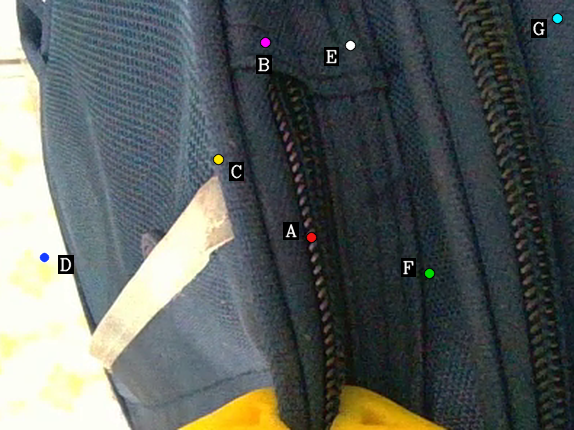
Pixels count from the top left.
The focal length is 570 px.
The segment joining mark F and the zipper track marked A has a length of 2.1 cm.
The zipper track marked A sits 8.1 cm from the camera.
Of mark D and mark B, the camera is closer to mark B.
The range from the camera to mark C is 7.9 cm.
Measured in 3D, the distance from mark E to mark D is 71.1 cm.
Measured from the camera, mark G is 7.7 cm away.
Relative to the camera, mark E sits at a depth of 8.4 cm.
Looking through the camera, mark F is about 8.9 cm away.
